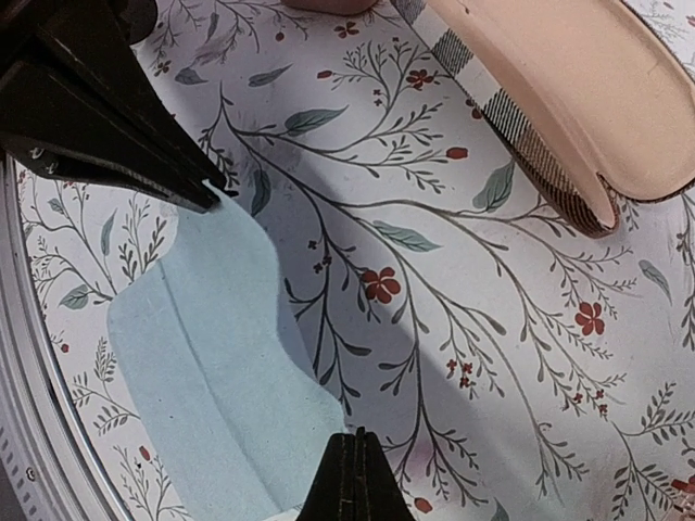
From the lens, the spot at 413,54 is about 17 cm away.
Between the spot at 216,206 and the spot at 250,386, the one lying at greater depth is the spot at 250,386.
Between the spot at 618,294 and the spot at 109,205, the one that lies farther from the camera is the spot at 109,205.
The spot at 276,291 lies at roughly 15 cm from the camera.
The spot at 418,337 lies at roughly 14 cm from the camera.
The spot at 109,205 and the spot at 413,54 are 20 cm apart.
